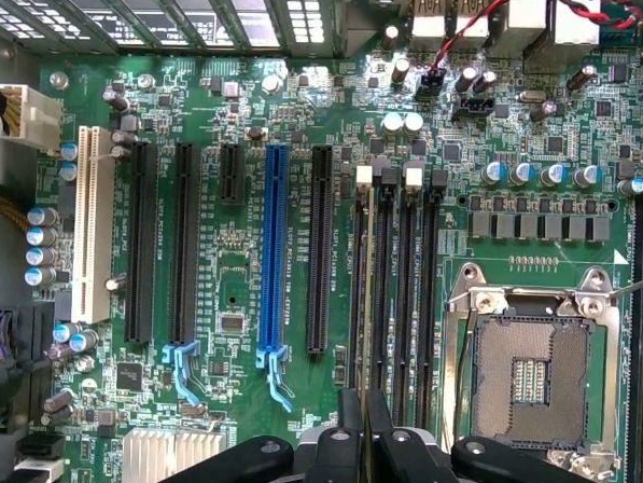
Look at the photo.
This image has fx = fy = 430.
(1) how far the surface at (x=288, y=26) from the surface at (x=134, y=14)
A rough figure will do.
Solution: 6 cm
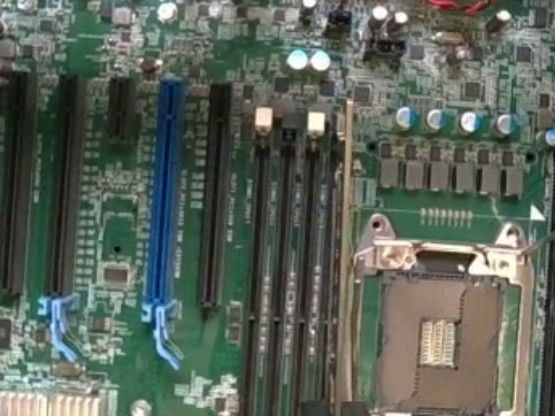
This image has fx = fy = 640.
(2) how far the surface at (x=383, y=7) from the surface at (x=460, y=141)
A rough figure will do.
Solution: 6 cm
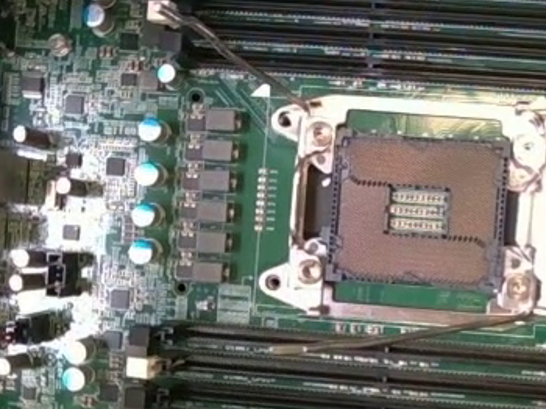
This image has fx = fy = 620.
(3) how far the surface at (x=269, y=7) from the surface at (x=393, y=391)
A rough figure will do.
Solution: 14 cm
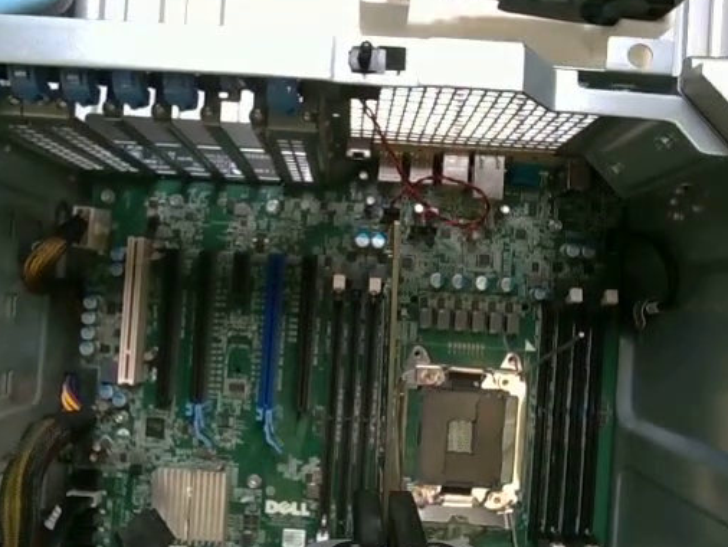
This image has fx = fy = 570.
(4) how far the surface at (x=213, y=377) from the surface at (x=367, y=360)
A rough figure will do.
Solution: 9 cm
